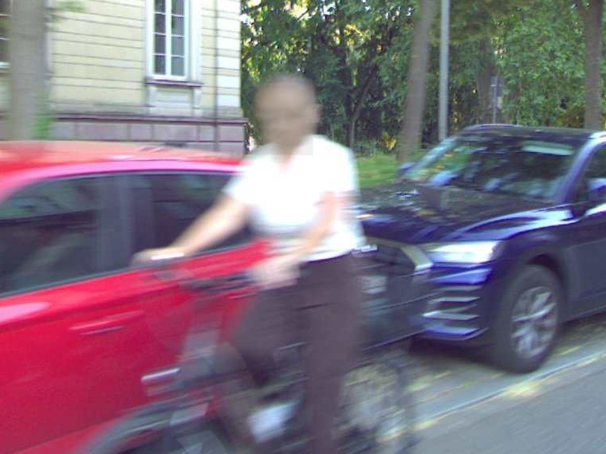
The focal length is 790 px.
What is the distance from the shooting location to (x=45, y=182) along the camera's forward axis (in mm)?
3159

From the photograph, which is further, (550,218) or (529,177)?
(529,177)

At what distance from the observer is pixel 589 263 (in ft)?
20.3

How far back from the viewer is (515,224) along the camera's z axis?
5.60m

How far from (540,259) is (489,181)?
788 millimetres

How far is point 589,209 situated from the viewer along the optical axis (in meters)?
6.12

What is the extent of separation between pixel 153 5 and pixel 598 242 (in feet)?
60.1

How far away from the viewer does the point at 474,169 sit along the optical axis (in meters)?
7.92

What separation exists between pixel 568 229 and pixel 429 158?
1737 millimetres

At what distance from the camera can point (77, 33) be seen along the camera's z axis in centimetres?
2041

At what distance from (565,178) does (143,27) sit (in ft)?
58.0

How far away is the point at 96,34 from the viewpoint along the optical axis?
2085cm

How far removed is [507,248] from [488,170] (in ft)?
8.66

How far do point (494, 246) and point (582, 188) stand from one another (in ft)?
4.24

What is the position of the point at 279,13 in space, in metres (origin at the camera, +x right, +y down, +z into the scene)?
(-1.75, -14.88, 56.50)

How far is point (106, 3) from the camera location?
2101cm

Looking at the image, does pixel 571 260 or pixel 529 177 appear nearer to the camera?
pixel 571 260

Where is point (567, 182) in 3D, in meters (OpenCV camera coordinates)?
(1.98, -0.34, 6.27)

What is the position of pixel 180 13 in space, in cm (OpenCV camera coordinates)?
(-380, -635, 2378)

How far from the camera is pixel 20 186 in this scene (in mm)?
3135
